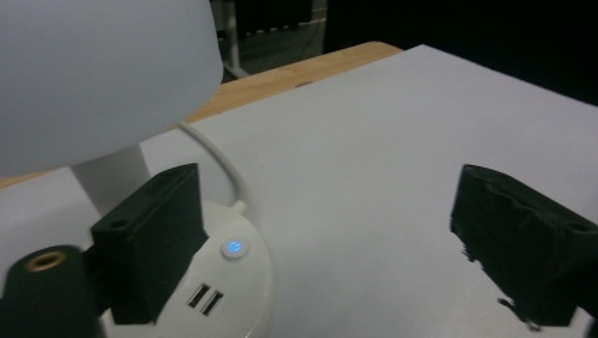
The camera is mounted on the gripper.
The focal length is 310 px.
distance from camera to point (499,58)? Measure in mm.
673 mm
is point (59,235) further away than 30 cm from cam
No
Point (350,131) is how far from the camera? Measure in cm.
32.6 cm
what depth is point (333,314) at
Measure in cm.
18.0 cm
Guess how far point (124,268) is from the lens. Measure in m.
0.064 m
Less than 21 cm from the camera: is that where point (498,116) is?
No
